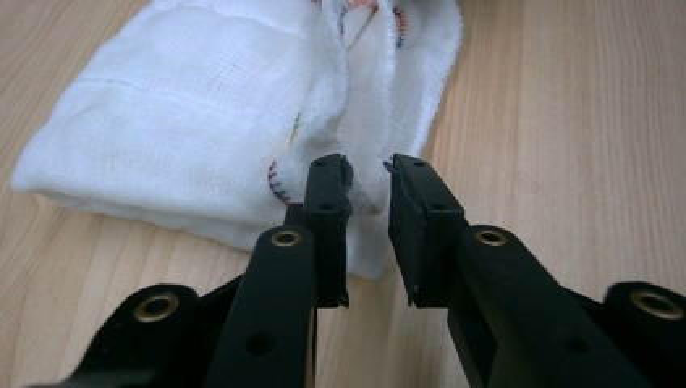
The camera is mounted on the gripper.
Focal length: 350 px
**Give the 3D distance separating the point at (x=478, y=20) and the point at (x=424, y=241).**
It's about 0.140 m.

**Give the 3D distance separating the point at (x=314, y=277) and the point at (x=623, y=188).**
It's about 0.128 m.

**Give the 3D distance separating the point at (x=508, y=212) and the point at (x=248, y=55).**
It's about 0.114 m.

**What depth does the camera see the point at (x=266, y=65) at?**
Close to 0.133 m.

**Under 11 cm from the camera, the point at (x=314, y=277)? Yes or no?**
Yes.

